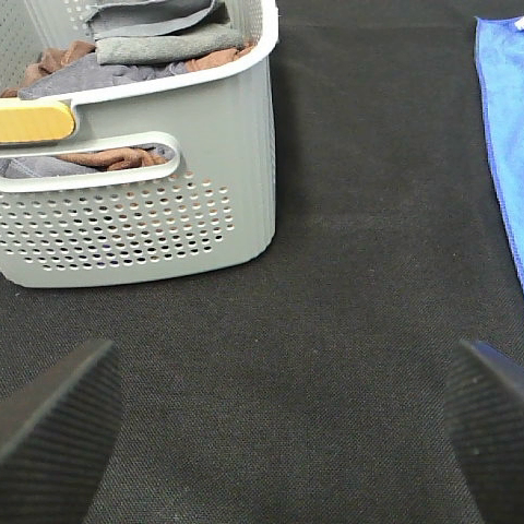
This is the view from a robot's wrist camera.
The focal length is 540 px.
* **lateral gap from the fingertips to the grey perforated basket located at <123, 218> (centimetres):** 11 to the left
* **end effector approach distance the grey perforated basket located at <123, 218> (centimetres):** 26
